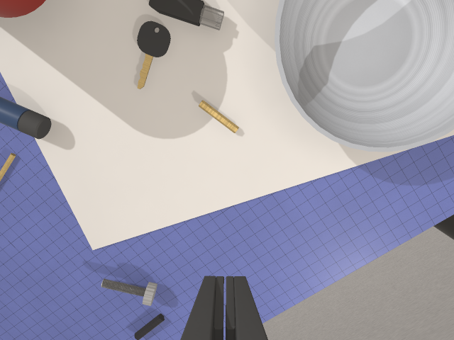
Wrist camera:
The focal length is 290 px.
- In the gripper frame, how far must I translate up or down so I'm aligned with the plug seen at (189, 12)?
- up 11.2 cm
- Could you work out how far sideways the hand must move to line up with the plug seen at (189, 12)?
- left 2.5 cm
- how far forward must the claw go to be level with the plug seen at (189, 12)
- 14.7 cm
